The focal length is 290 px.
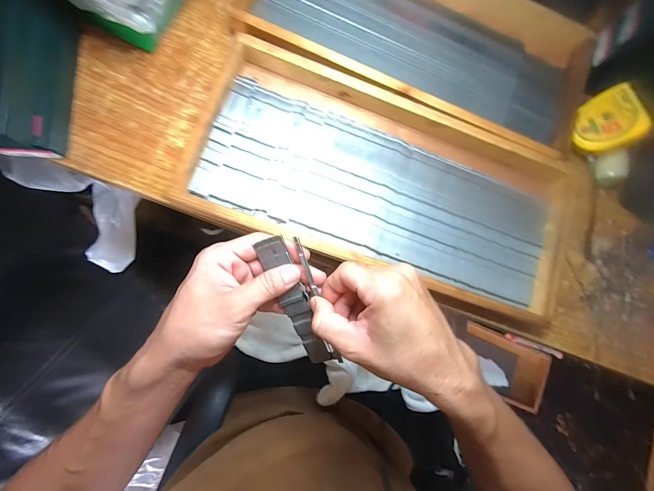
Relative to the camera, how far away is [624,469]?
3.876 feet

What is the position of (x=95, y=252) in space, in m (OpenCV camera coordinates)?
(-0.447, 0.013, 0.553)

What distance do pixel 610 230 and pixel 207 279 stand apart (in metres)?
0.49

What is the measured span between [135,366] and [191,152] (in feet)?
0.65

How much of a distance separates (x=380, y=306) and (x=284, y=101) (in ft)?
0.86

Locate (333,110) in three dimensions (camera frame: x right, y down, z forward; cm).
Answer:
(0.8, -16.1, 34.1)

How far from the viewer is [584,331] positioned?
0.36 m

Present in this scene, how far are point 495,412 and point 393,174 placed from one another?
0.25 meters

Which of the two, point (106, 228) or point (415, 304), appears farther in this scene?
point (106, 228)

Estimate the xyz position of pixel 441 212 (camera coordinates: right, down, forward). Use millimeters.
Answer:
(137, -40, 343)

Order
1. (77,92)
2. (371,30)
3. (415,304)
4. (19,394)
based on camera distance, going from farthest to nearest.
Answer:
(19,394), (371,30), (77,92), (415,304)

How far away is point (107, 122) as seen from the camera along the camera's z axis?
1.016 feet

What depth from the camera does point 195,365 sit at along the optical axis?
0.23 m

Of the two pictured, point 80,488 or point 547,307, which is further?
point 547,307

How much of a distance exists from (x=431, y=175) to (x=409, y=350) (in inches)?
8.82

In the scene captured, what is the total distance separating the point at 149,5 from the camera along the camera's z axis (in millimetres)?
281

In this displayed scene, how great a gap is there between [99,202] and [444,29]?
28.34 inches

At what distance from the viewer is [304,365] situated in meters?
0.49

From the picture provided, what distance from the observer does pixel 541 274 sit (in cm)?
33.9

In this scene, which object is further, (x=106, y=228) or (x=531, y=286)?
(x=106, y=228)

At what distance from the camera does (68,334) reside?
0.60 metres

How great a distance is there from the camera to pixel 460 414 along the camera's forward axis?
0.21 meters

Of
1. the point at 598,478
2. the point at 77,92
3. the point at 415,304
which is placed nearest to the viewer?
the point at 415,304
